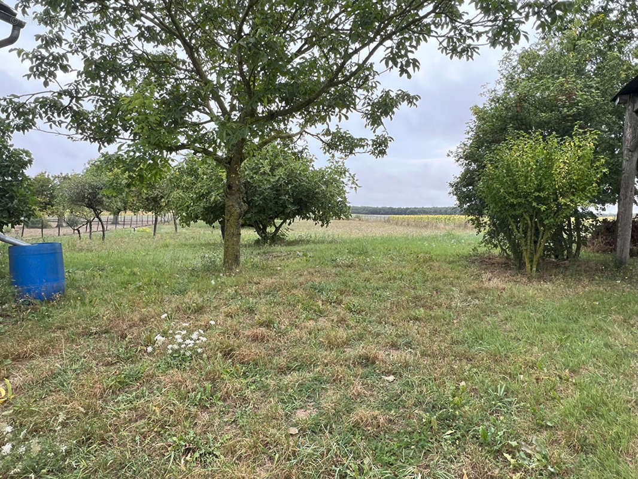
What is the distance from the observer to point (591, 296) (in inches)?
180

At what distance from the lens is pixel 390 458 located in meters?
1.77

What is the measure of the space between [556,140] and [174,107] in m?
6.15

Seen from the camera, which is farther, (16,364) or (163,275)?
(163,275)

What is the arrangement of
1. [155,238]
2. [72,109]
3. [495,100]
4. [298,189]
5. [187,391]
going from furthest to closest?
[155,238], [298,189], [495,100], [72,109], [187,391]

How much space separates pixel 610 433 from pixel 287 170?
9597 millimetres

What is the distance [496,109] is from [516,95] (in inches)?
17.8

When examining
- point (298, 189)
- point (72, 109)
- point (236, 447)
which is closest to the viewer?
point (236, 447)

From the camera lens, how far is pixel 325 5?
5121 mm

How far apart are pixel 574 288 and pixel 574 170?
1.87 metres

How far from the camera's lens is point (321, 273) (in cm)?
609

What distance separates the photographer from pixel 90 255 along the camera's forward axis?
8.20 meters

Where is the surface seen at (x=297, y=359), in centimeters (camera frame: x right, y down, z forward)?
(-18, 103, 285)

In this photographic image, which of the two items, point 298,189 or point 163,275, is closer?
point 163,275

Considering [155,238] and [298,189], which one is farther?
[155,238]

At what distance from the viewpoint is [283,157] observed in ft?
35.1

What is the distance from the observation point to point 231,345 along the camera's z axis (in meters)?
3.00

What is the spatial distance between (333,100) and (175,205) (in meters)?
8.23

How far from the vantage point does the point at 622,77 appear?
7.09 metres

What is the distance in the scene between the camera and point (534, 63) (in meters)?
8.25

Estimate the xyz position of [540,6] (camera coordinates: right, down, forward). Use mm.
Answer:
(2724, -2864, 4082)

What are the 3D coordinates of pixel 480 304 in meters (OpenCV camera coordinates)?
(2.13, 0.85, 4.35)

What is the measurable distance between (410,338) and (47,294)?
4.48 m
